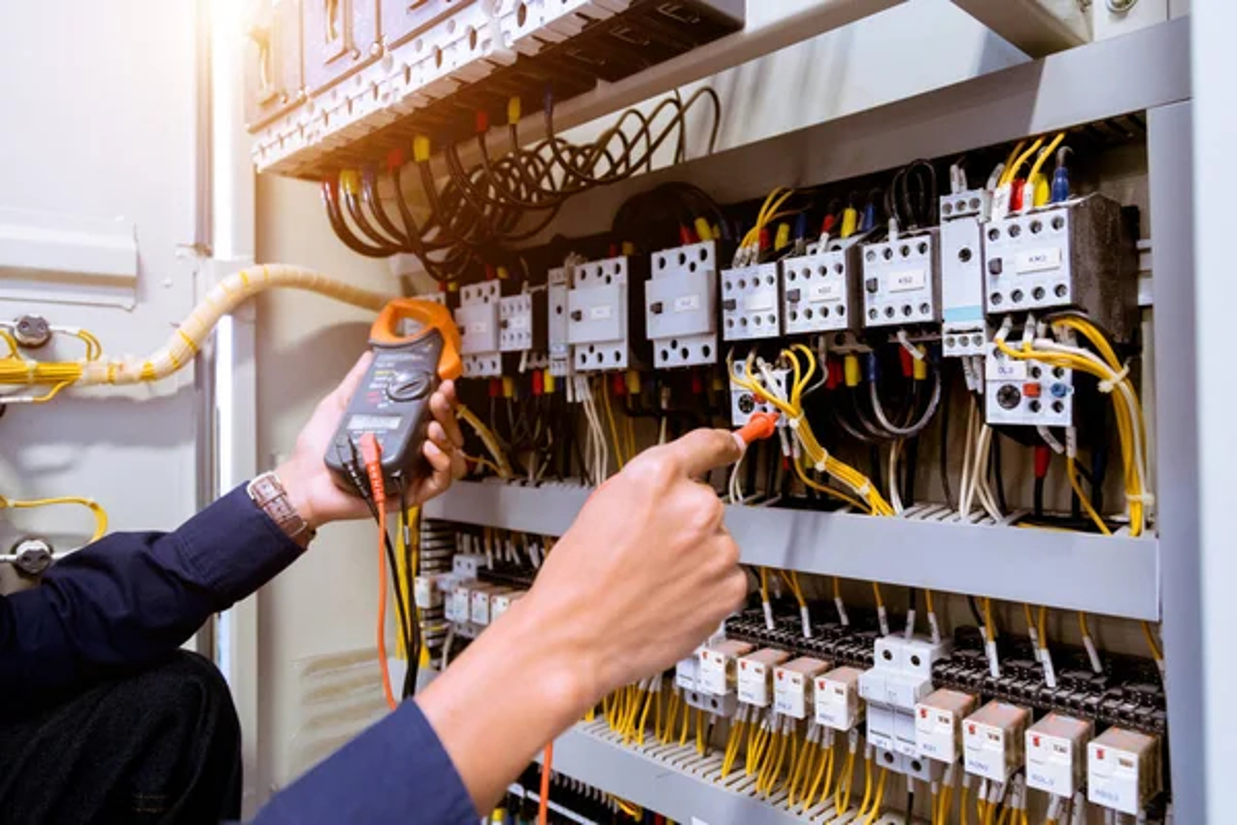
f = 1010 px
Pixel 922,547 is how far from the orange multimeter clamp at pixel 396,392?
~46.4cm
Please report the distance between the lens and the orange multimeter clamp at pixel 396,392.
~89.7cm
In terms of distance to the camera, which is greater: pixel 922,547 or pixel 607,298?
pixel 607,298
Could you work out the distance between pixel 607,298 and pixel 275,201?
~52.0cm
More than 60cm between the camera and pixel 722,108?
yes
